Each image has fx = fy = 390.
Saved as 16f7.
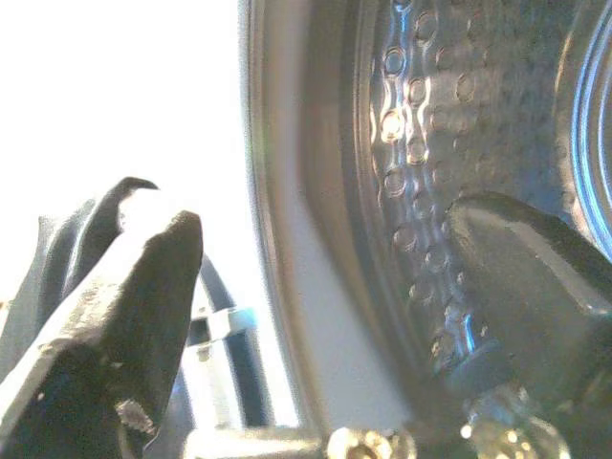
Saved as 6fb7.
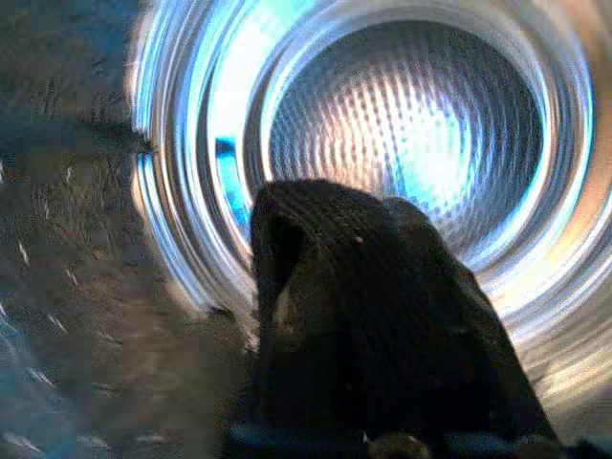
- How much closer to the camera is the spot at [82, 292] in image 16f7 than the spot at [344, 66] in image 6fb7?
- 37.2 cm
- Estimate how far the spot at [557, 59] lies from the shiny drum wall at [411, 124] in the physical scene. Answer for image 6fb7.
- 16.4 cm
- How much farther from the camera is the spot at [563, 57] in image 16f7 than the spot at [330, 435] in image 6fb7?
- 37.0 cm
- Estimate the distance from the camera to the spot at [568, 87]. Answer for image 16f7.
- 44.6 cm
